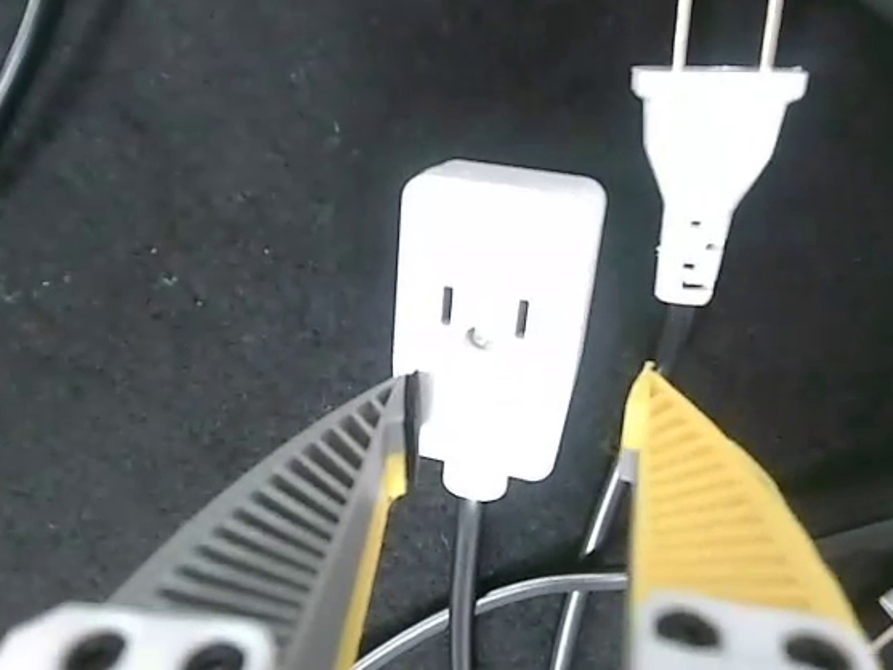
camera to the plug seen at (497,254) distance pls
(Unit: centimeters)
Depth: 10.8cm.
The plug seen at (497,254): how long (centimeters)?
It's 5.5cm long.
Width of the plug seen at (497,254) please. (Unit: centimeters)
Around 2.9cm across.
